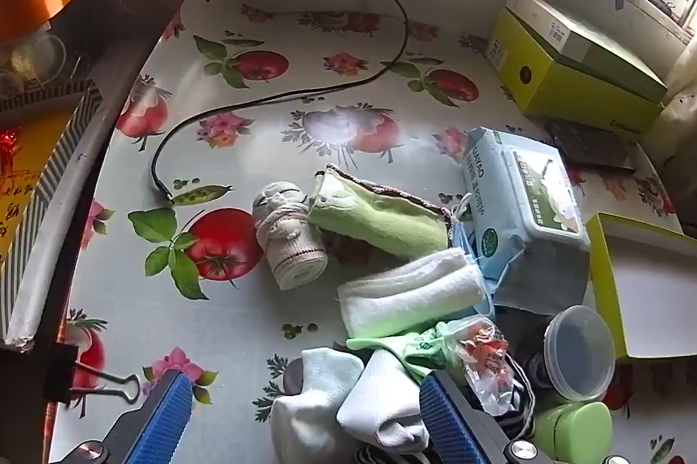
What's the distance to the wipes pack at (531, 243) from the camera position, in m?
0.236 metres
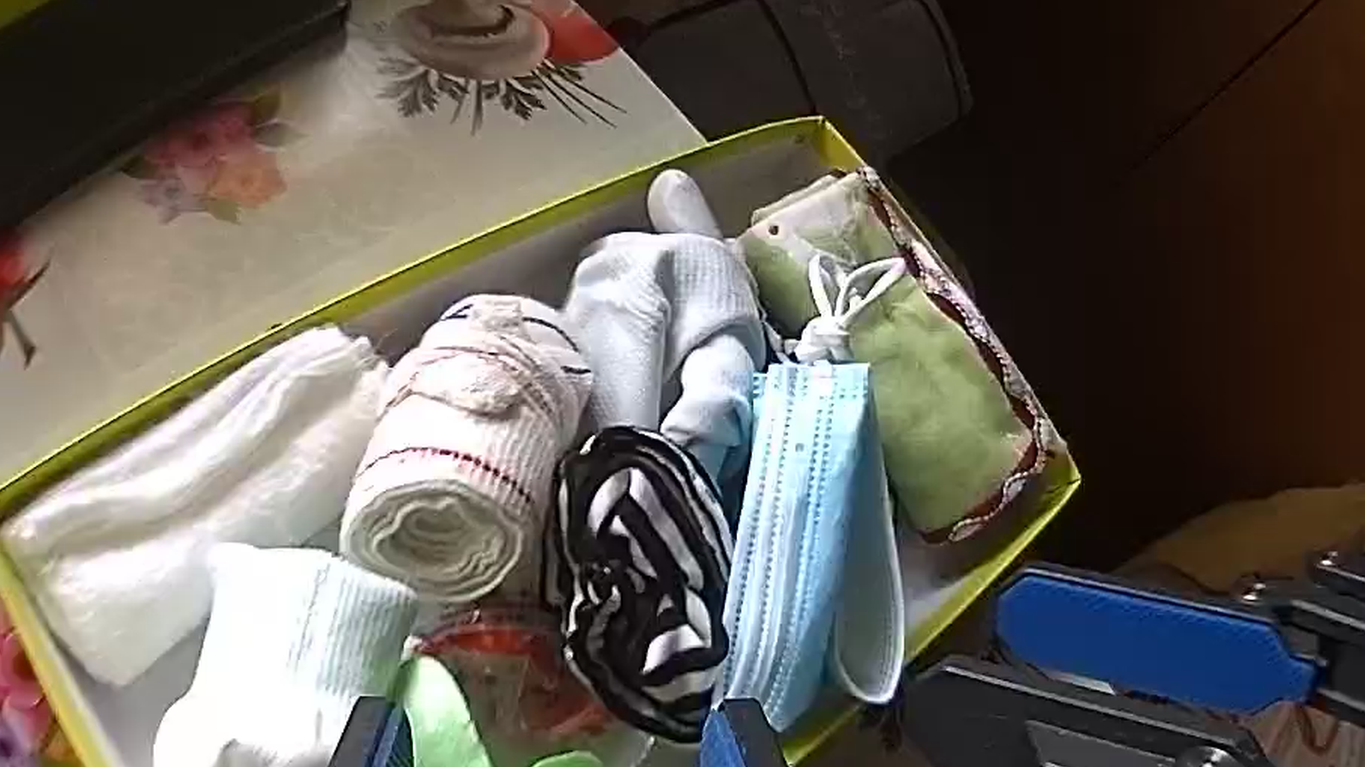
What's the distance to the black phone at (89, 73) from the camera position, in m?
0.259 metres
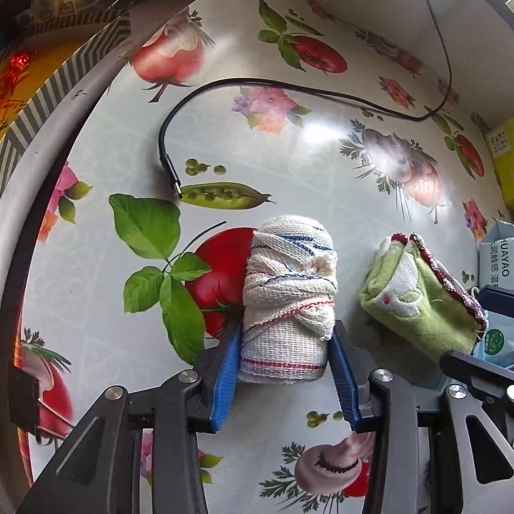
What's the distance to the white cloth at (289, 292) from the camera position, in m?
0.098 metres
